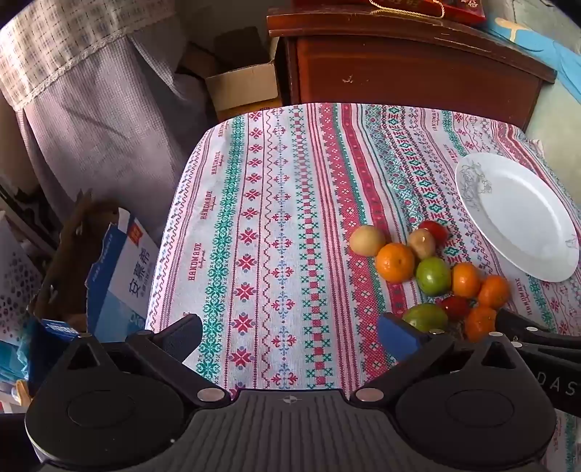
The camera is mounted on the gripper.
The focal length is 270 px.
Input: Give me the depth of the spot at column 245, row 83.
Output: 40.8 centimeters
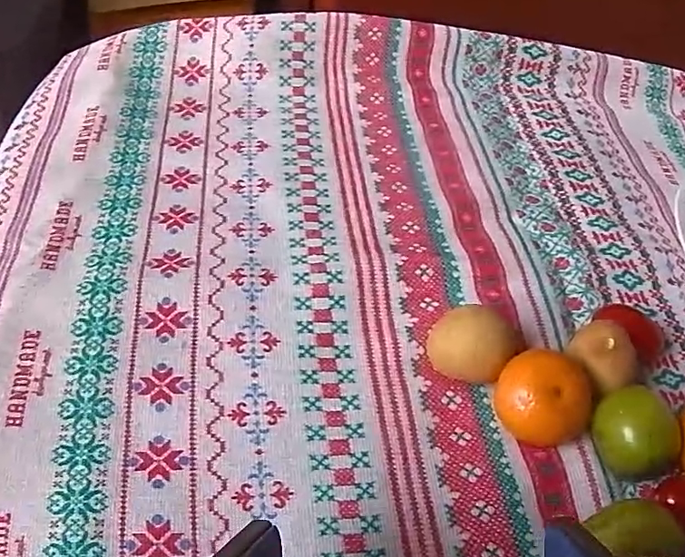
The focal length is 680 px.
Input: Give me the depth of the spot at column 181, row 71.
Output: 35.2 centimeters
